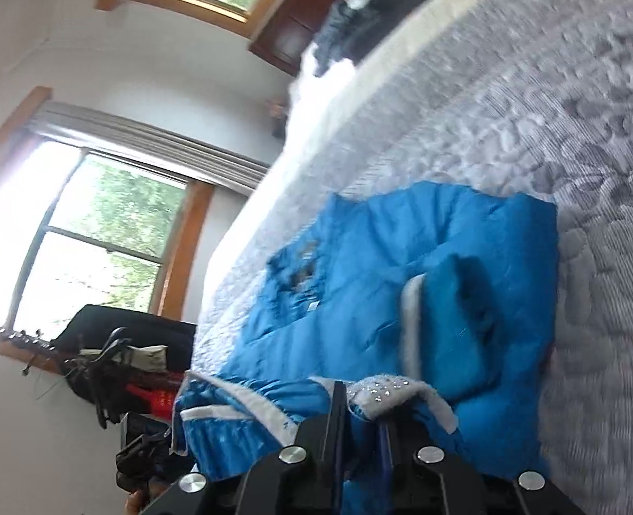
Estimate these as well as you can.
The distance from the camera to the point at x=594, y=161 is 5.1 in.
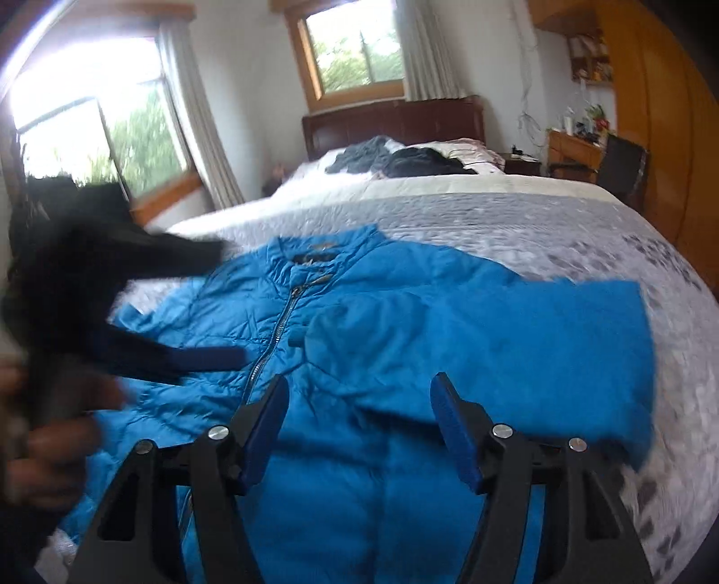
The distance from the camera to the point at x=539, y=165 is 76.1 in.
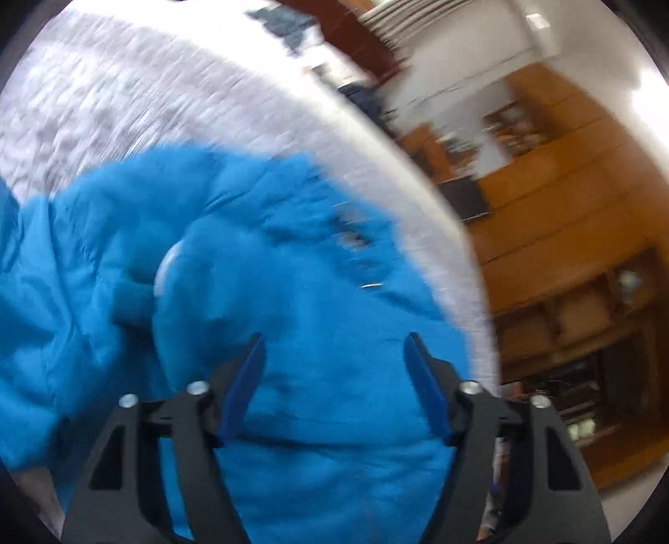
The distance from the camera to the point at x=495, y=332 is 64.5 in.
